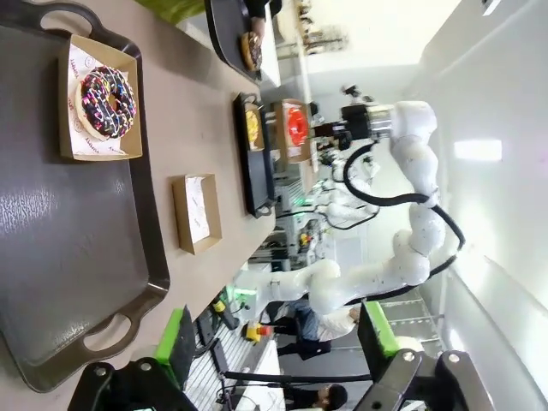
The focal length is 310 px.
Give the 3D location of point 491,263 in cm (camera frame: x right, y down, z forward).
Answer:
(227.0, 55.9, 265.2)

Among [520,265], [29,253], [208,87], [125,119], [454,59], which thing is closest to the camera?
[29,253]

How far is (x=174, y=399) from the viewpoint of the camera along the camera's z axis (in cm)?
7.6

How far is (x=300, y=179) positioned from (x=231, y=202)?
1953mm

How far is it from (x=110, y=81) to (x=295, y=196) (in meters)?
2.585

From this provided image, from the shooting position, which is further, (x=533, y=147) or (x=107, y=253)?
(x=533, y=147)

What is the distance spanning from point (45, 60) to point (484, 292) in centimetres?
377.2

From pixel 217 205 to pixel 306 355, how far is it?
3333 millimetres

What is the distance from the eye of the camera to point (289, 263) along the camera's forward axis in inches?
111.99

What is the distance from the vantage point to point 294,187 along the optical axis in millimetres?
2831

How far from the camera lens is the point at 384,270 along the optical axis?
935mm

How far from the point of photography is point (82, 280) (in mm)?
307

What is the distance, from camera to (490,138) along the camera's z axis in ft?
8.236

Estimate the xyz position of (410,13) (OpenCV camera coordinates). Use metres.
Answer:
(1.855, -2.660, 3.321)

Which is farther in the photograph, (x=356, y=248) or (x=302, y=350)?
(x=302, y=350)

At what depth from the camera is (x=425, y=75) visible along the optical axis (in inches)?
148.21

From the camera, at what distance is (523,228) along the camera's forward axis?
6.845 feet
